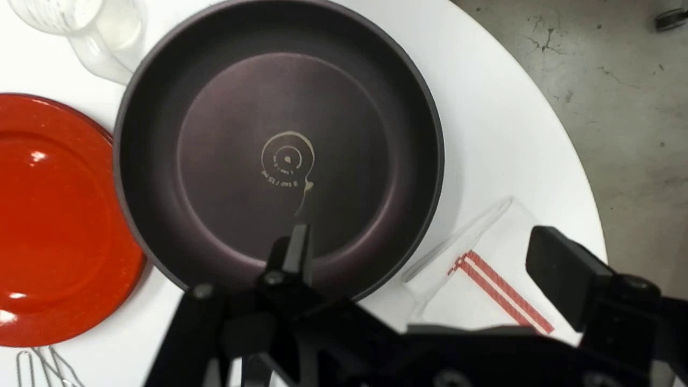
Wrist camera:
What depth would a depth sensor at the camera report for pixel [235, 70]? Approximately 41 cm.
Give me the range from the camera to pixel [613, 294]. I'd estimate 11 cm.
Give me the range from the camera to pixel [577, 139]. It's 130 cm away.
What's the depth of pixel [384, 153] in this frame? About 44 cm.
